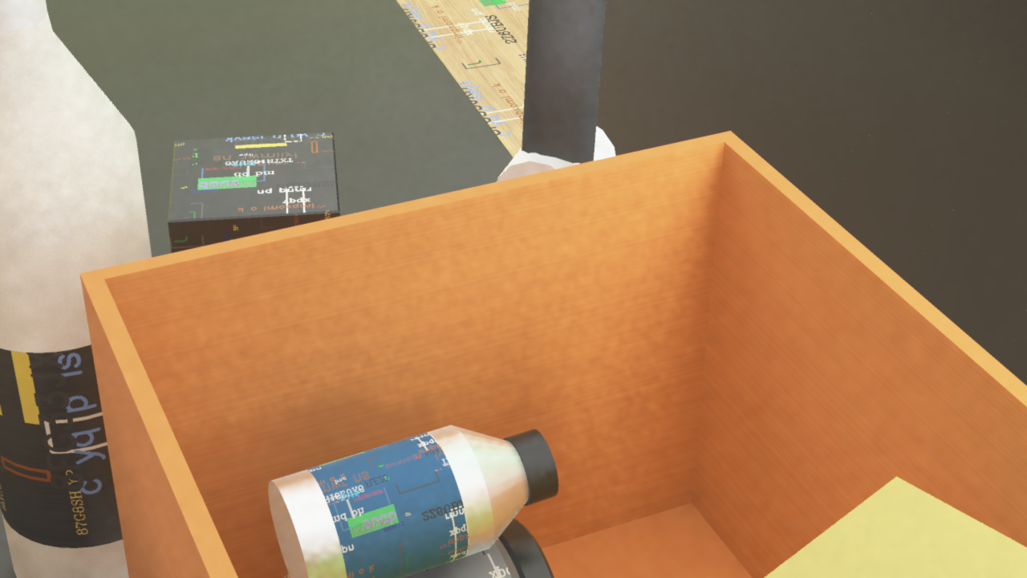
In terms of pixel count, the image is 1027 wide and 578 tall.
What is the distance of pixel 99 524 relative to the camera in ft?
2.590

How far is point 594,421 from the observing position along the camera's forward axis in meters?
0.820

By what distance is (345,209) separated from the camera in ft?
3.724

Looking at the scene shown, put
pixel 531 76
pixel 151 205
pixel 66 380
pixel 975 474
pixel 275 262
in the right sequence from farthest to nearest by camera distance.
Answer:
pixel 151 205, pixel 531 76, pixel 66 380, pixel 275 262, pixel 975 474

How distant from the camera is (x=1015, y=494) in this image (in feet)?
2.026

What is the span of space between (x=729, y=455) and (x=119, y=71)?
681mm

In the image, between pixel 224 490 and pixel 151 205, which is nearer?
pixel 224 490

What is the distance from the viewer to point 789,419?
76.3 centimetres

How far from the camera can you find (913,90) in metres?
1.294

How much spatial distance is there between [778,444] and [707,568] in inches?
3.79

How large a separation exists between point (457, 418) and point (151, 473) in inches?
8.23

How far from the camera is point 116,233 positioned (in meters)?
0.721

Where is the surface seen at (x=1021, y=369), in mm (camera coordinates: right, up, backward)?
(374, -59, -1226)

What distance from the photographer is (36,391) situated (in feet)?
2.436

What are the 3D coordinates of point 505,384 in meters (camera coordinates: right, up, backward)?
(-0.004, -0.045, -0.782)

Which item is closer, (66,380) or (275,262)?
(275,262)

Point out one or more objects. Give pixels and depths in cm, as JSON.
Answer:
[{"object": "bottle", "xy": [408, 503], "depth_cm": 66.0}]

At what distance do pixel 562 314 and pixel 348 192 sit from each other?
0.412 meters
